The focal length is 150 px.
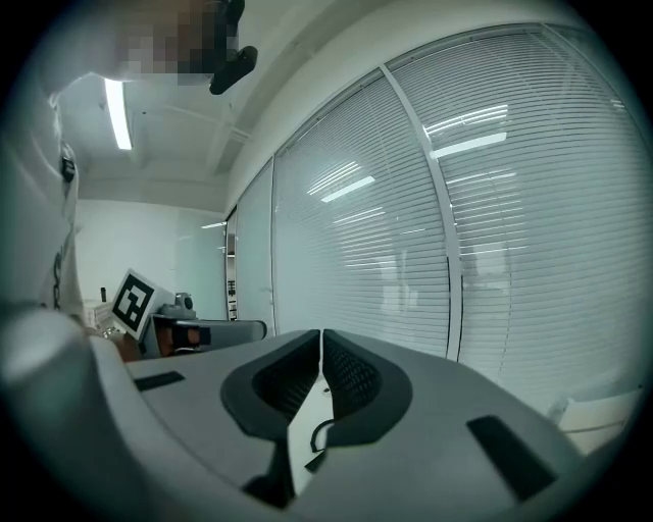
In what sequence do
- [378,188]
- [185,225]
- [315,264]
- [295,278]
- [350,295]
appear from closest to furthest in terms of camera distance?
[378,188], [350,295], [315,264], [295,278], [185,225]

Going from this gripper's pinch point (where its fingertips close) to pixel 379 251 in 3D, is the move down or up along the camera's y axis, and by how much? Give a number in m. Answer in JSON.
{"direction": "up", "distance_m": 0.080}

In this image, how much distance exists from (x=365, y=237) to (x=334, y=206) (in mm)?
242

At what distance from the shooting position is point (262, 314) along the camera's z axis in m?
1.258

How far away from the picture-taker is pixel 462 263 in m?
0.368

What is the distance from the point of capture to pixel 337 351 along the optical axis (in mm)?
86

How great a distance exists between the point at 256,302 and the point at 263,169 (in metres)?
1.346

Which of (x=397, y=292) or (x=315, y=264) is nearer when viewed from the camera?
(x=397, y=292)

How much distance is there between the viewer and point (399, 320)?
20.18 inches

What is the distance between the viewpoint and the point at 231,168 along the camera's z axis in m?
2.699

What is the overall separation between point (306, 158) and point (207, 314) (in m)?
2.889

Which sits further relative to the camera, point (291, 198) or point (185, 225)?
point (185, 225)

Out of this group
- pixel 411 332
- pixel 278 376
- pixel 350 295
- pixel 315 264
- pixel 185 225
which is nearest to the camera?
pixel 278 376

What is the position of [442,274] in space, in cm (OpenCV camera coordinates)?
(36.7, 5.3, 42.4)

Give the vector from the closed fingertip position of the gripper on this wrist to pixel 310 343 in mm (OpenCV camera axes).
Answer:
(-4, 1, -15)

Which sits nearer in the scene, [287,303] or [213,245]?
[287,303]

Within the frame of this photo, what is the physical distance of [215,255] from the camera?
249.7 centimetres

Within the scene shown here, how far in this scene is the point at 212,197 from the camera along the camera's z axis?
8.365 ft

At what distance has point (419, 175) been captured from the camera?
46.2cm

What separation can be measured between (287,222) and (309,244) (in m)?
0.296

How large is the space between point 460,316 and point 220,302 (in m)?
3.203

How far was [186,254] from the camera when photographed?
2092 millimetres

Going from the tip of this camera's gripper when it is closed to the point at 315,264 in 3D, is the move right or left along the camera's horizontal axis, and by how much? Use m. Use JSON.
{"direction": "left", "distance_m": 0.054}

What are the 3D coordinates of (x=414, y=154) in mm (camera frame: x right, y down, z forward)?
(328, -389, 467)

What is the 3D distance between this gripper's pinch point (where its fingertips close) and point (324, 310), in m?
0.693

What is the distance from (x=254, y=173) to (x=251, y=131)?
1222 mm

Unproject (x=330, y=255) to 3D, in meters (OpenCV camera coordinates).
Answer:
(0.014, -0.014, 0.753)
